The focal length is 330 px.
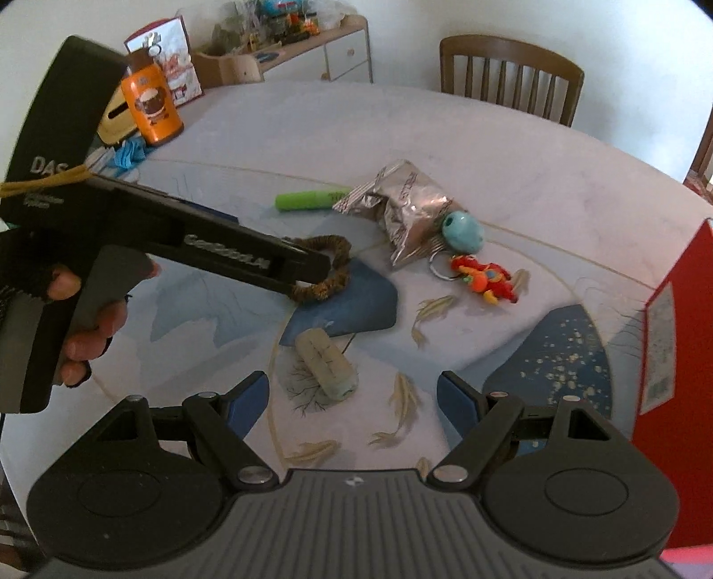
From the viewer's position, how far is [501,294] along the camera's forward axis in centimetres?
22.5

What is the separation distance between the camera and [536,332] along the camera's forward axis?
0.216m

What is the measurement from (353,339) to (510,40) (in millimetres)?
1020

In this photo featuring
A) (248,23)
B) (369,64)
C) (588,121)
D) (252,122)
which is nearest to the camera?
(252,122)

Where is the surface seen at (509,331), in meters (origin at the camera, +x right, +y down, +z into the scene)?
(0.111, 0.024, 0.219)

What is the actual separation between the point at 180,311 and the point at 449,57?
1.013 m

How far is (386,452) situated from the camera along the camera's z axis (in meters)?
0.182

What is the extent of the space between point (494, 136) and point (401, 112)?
0.461ft

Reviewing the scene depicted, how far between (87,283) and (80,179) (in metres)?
0.055

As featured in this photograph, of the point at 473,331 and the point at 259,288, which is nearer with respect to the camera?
the point at 473,331

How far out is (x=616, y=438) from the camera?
0.184 ft

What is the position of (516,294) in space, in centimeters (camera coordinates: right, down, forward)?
(12.5, -0.3, 23.5)

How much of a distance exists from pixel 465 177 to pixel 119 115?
676 mm

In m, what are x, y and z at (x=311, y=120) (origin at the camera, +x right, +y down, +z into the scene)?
(-0.062, -0.261, 0.440)

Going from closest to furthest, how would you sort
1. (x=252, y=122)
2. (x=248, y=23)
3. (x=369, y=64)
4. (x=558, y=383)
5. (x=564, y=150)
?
(x=558, y=383), (x=564, y=150), (x=252, y=122), (x=248, y=23), (x=369, y=64)

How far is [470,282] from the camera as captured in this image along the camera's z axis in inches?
9.14

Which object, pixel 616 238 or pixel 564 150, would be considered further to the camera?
pixel 564 150

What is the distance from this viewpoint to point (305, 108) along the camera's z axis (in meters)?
0.474

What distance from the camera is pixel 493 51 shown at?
730 millimetres

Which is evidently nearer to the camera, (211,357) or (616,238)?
(211,357)

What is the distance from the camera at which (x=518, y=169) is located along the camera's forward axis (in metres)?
0.329

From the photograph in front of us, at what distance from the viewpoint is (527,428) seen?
0.264ft

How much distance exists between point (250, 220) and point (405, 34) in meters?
1.062
